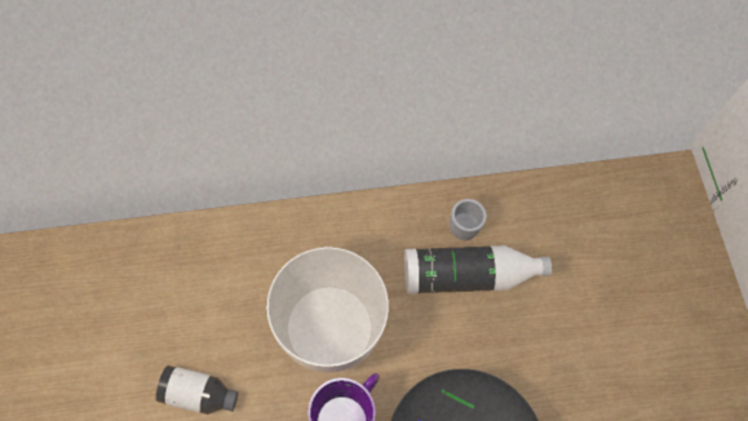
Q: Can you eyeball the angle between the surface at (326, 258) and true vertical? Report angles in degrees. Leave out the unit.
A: 4
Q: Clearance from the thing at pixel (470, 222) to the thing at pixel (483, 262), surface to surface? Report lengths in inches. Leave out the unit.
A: 0.9
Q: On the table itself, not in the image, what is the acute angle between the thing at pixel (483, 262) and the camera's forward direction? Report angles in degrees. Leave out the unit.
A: 82
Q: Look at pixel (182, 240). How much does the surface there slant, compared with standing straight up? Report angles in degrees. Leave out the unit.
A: 90
